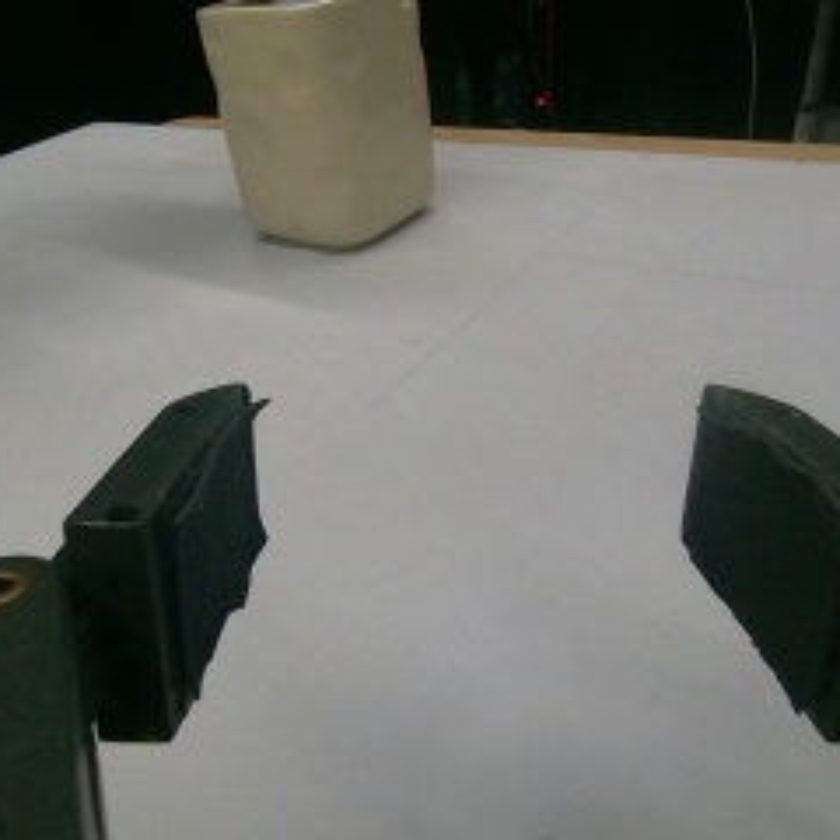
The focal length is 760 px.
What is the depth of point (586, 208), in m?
0.376
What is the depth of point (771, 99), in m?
1.518
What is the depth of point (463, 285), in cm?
32.0
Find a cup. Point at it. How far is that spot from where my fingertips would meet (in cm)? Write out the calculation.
Where the fingertips would meet: at (471, 464), depth: about 11.2 cm
Cup: at (323, 120), depth: about 32.4 cm
Ahead = object depth - fingertip depth = 32.4 - 11.2 = 21.2 cm
Right of the fingertips: about -4.6 cm
Down from the fingertips: about -13.4 cm
Straight-line distance = sqrt(ahead^2 + right^2 + down^2) = sqrt(21.2^2 + (-4.6)^2 + (-13.4)^2) = 25.5 cm
